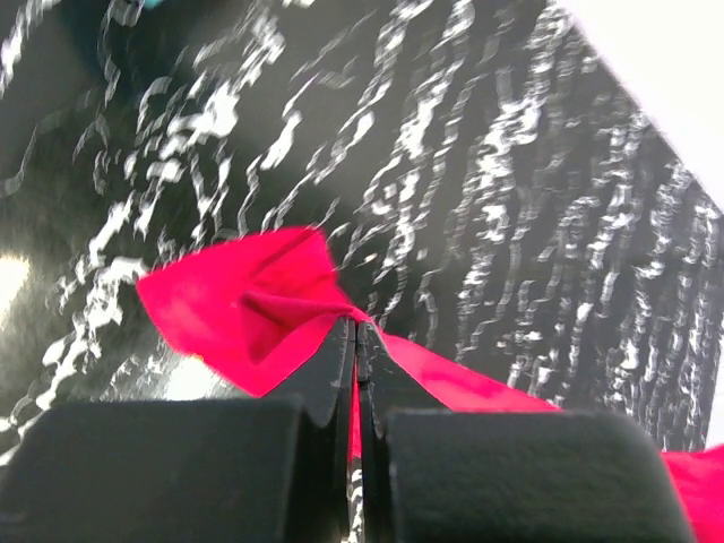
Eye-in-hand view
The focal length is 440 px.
Input: Guess how far the spot at (526, 71) is from the lens. (in centimetres) Digits only.
Output: 53.4
Input: Estimate depth: the spot at (23, 238). (in centimetres) Digits only.
Output: 27.7
Input: How far does the camera sit from the spot at (106, 141)? (in centimetres) Digits only.
Output: 30.3
Input: Which of the spot at (223, 225) or the spot at (360, 19) is the shorter distance from the camera?
Output: spot at (223, 225)
